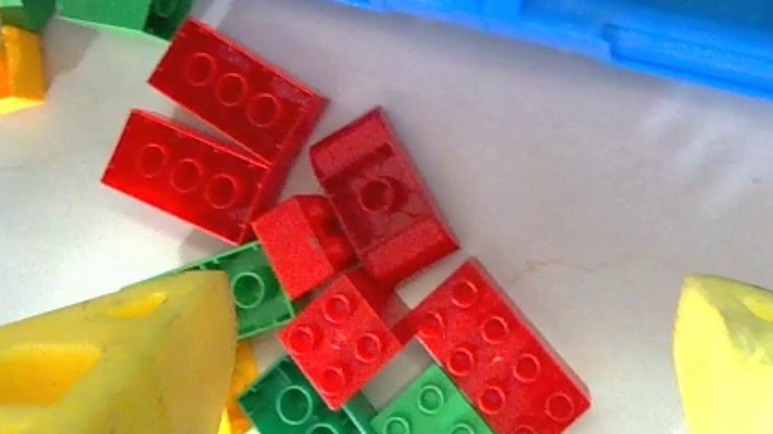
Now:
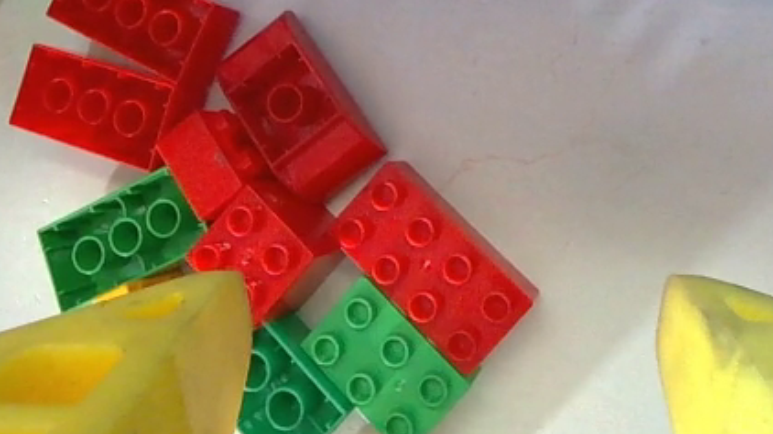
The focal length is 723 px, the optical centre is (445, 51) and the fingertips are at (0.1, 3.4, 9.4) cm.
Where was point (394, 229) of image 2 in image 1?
[470, 325]
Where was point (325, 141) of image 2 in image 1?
[409, 235]
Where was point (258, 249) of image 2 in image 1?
[351, 336]
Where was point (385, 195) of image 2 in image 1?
[465, 292]
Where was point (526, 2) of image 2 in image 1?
[597, 123]
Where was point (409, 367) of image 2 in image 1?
out of view
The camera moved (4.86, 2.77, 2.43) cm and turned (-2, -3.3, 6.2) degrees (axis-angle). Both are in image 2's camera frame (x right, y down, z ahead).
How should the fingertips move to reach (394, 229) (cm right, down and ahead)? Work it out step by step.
Match in image 1: (470, 325)
Lens distortion: small
Corrected for the turn = (470, 325) rotated by (2, 3.3, -6.2) degrees = (539, 291)
Shift in x = 539 - 394 = 145 px
Pixels from centre = 539 - 445 = 94 px
Depth = (focal length * move right - pixels from centre * move ahead) / shift = (723 * 4.86 - 94 * 2.43) / 145 = (3513.78 - 228.42) / 145 = 3285.36 / 145 = 22.7 cm
Right of the camera = (x - centre x) * depth / focal length = (394 - 445) * 22.7 / 723 = -1.6 cm
Down from the camera = (y - centre y) * depth / focal length = (229 - 51) * 22.7 / 723 = 5.6 cm
Offset = (right, down, depth) - fingertips = (-1.6, 5.6, 22.7) - (0.1, 3.4, 9.4) = (-1.7, 2.2, 13.3) cm
Would the fingertips close on that exact spot? no
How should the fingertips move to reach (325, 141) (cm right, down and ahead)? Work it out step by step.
Match in image 1: (409, 235)
Lens distortion: small
Corrected for the turn = (409, 235) rotated by (2, 3.3, -6.2) degrees = (469, 209)
Shift in x = 469 - 325 = 144 px
Pixels from centre = 469 - 445 = 24 px
Depth = (focal length * move right - pixels from centre * move ahead) / shift = (723 * 4.86 - 24 * 2.43) / 144 = (3513.78 - 58.32) / 144 = 3455.46 / 144 = 24.0 cm
Right of the camera = (x - centre x) * depth / focal length = (325 - 445) * 24.0 / 723 = -4.0 cm
Down from the camera = (y - centre y) * depth / focal length = (141 - 51) * 24.0 / 723 = 3.0 cm
Offset = (right, down, depth) - fingertips = (-4.0, 3.0, 24.0) - (0.1, 3.4, 9.4) = (-4.1, -0.4, 14.6) cm
Would the fingertips close on that exact spot? no
